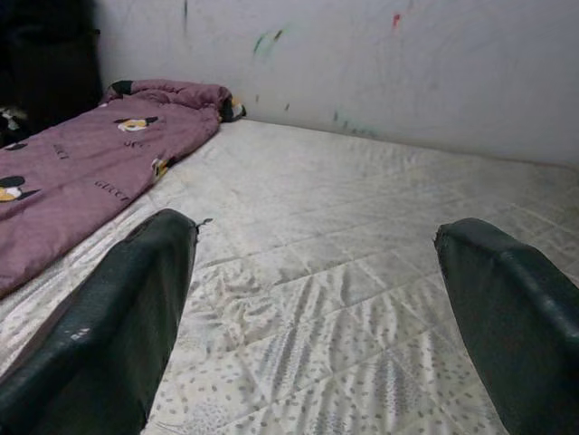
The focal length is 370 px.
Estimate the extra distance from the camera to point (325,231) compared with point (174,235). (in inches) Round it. 29 inches
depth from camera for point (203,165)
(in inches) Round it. 41 inches
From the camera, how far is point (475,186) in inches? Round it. 42 inches
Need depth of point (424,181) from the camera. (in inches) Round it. 42 inches
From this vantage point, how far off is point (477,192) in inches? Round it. 41 inches
